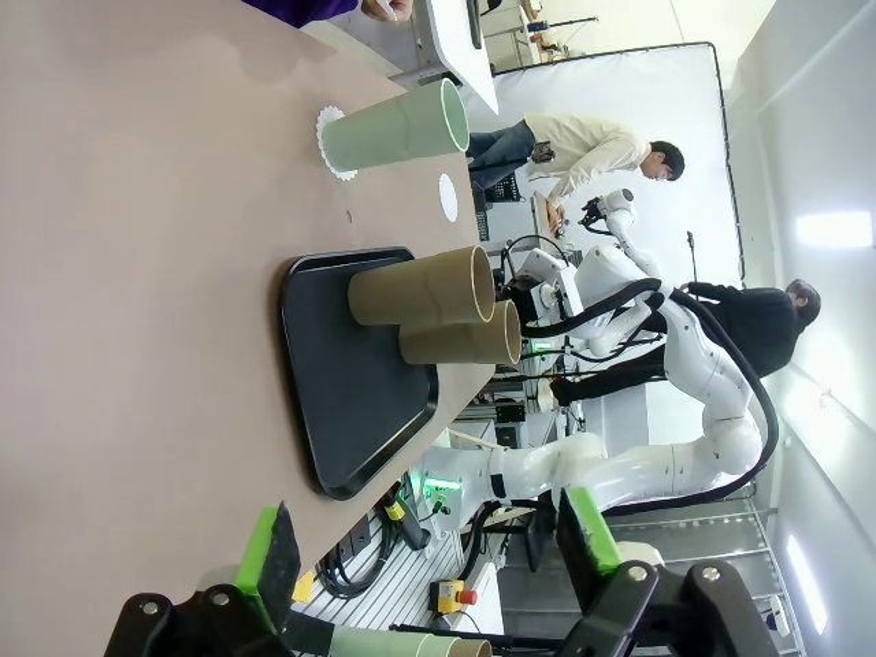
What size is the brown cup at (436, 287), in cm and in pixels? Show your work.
Real size ~ 17.2 cm
Edge pixels: (347, 295), (493, 282)
Apparent size = sqrt((493 - 347)**2 + (295 - 282)**2) = 147 px
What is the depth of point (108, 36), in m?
0.268
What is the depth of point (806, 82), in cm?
228.5
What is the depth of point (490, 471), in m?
1.005
